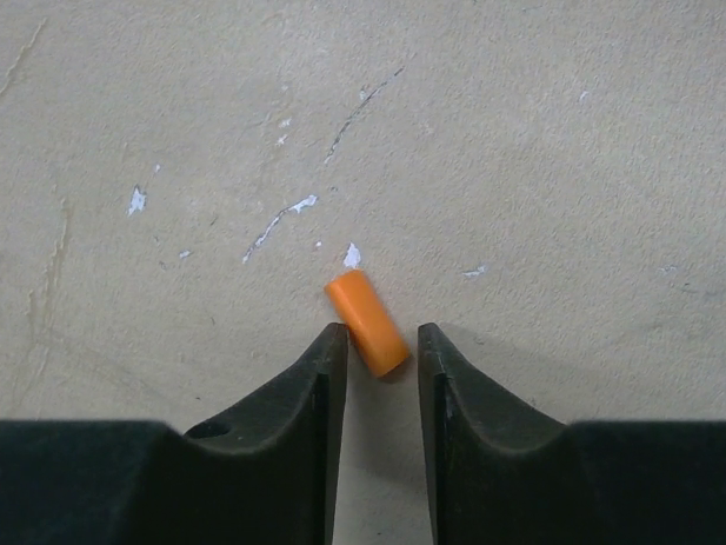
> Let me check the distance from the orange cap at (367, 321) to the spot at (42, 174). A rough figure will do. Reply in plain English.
Between the orange cap at (367, 321) and the spot at (42, 174), the distance is 116 millimeters.
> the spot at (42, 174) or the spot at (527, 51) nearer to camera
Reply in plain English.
Checking the spot at (42, 174) against the spot at (527, 51), the one with less depth is the spot at (527, 51).
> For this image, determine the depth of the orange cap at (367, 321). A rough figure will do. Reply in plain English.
The orange cap at (367, 321) has a depth from the camera of 148 millimeters.
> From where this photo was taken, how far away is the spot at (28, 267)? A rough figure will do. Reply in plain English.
The camera is separated from the spot at (28, 267) by 170 millimeters.
